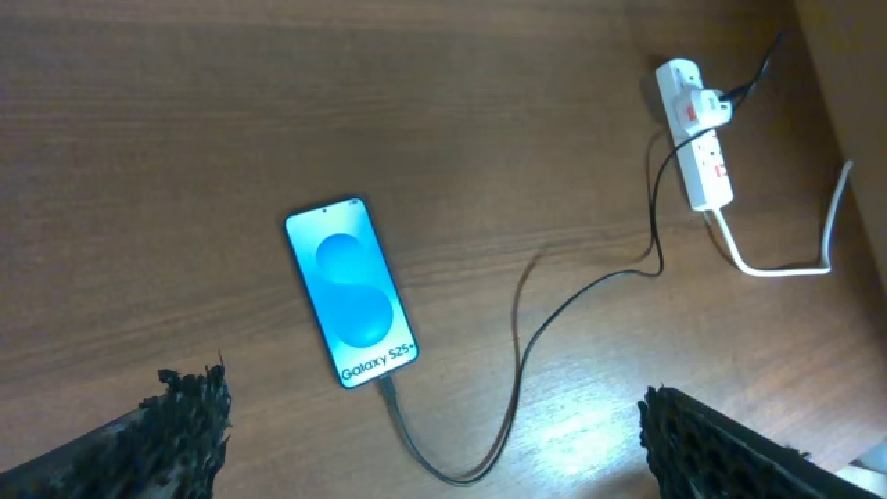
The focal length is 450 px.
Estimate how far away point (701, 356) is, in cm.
56.8
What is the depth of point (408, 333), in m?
0.41
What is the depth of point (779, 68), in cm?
76.0
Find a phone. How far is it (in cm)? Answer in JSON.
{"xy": [330, 233], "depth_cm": 39.8}
